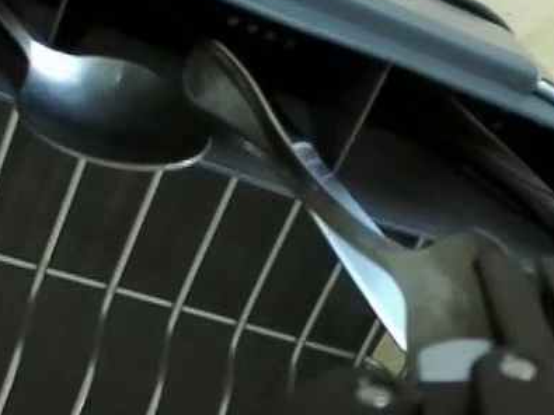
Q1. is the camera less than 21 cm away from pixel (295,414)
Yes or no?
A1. yes

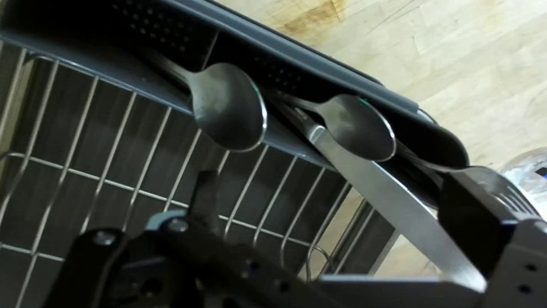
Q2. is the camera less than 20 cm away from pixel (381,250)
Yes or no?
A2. no

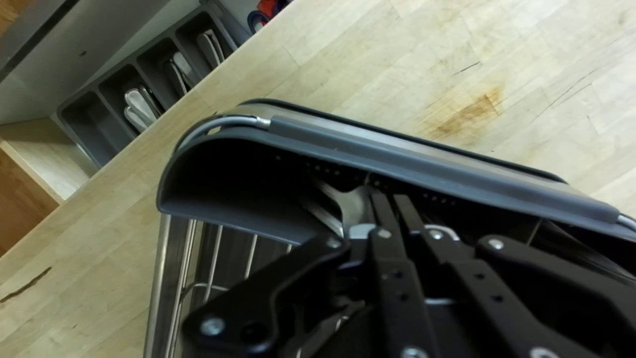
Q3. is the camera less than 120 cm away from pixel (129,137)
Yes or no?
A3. yes

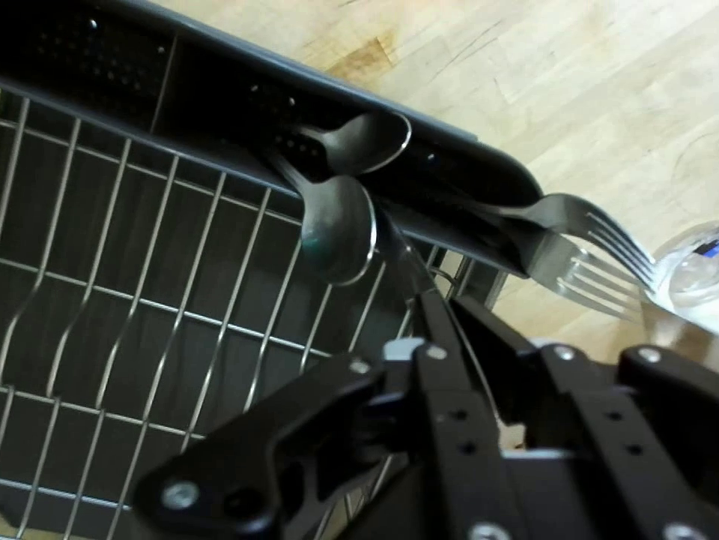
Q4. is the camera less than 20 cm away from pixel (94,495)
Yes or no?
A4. no

